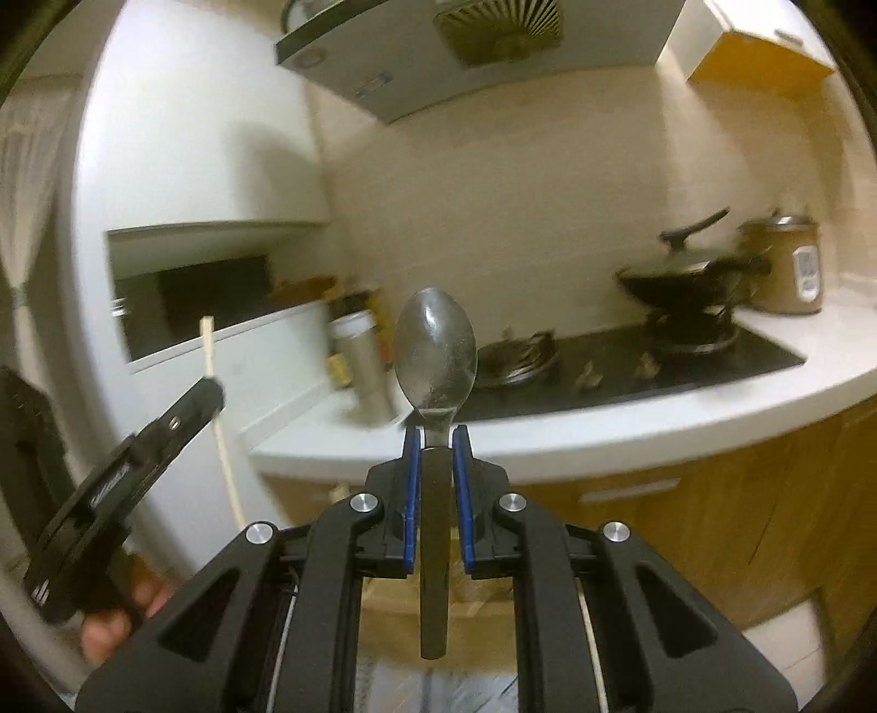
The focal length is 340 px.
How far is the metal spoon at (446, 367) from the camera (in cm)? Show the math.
Real size: about 3.3 cm
Endpoints: (396, 367), (476, 367)
Apparent size = 476 - 396 = 80 px
Distance from the camera = focal length * real size / apparent size = 340 * 3.3 / 80 = 14.0 cm
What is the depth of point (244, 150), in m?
0.67
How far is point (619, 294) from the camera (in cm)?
82.6
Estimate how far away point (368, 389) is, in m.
0.57
